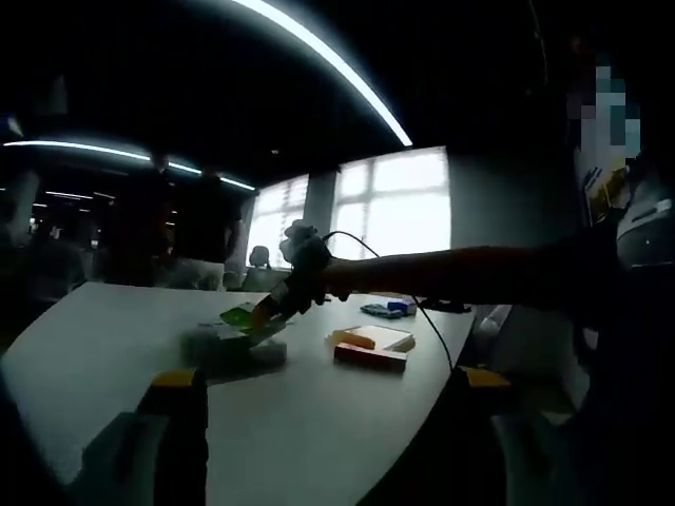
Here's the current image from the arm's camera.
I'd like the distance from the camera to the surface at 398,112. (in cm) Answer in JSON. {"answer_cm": 223}
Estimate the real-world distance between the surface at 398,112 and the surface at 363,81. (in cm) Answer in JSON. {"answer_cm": 106}
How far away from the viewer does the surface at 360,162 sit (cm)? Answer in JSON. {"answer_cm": 324}
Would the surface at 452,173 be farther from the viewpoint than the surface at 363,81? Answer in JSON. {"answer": true}
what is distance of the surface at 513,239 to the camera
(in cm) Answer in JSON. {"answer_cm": 179}
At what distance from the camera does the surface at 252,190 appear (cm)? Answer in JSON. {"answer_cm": 476}
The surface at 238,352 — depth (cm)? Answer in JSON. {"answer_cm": 29}
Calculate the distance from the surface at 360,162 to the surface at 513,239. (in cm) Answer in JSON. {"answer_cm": 247}
